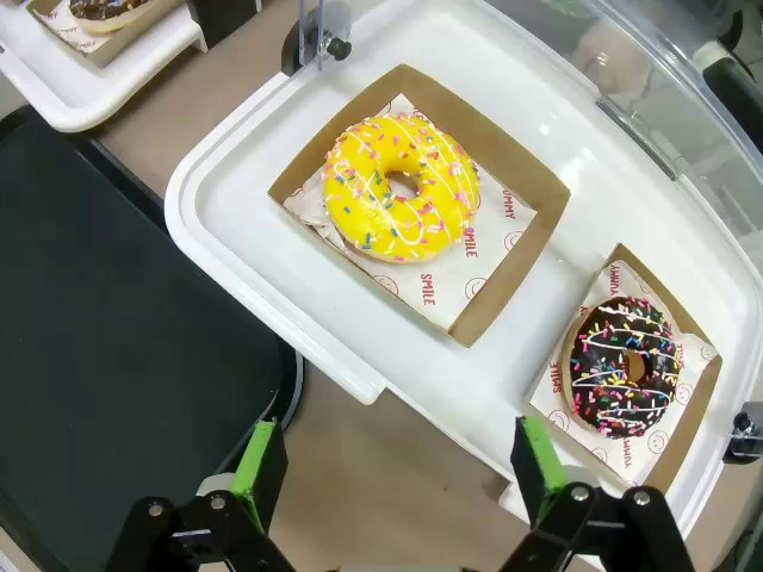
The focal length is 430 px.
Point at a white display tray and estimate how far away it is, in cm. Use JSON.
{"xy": [227, 223], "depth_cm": 24.6}
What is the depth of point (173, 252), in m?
0.25
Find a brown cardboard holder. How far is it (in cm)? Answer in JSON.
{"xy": [489, 145], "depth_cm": 26.4}
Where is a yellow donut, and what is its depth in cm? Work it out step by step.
Position in the image: (394, 227)
Endpoints: (343, 133), (452, 241)
Size in pixels = √((452 − 343)² + (241 − 133)²) = 153 px
Actual size ≈ 8.9 cm
Distance from the camera = focal length × actual size / size in pixels = 430 × 8.9 / 153 = 25.0 cm
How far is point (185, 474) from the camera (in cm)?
22.5
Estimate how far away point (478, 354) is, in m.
0.26
